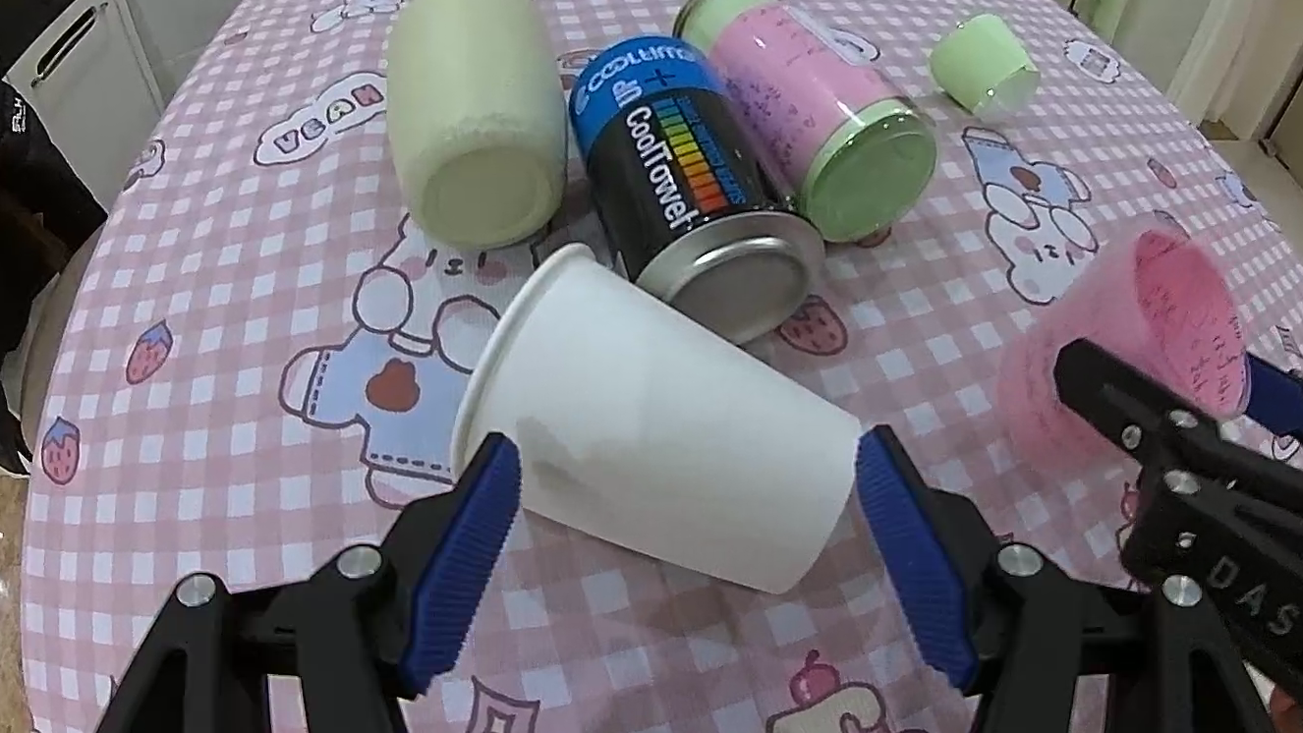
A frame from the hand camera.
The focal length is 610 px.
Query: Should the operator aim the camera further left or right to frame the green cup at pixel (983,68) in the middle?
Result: right
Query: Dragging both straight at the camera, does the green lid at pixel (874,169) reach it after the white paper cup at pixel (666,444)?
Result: yes
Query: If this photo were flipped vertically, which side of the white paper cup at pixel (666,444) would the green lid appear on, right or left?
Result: right
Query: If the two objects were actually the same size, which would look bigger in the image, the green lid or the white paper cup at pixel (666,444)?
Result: the white paper cup
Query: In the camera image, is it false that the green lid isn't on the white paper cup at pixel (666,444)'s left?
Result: no
